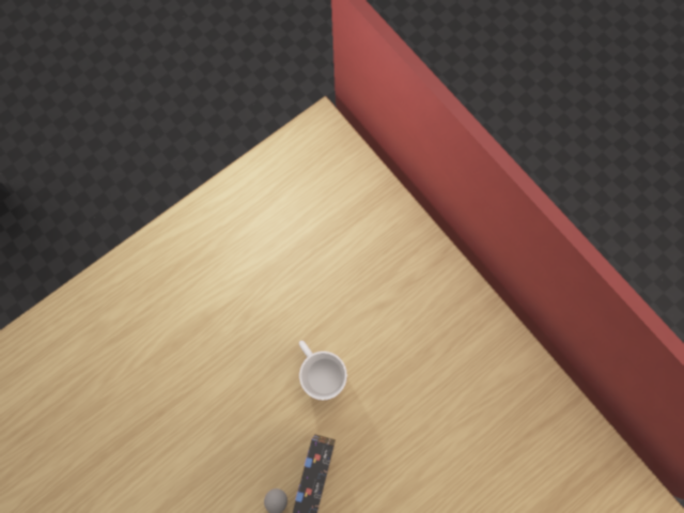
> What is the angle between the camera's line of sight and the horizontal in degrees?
77 degrees
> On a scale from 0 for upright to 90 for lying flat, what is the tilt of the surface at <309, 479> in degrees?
90 degrees
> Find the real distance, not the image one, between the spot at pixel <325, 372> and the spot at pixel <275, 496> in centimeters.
22 cm
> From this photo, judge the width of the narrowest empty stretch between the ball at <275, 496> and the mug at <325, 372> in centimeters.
17 cm
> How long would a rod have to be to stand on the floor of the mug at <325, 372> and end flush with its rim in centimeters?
8 cm
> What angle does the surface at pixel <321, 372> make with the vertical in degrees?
90 degrees
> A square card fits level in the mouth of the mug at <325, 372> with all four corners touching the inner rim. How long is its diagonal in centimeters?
7 cm
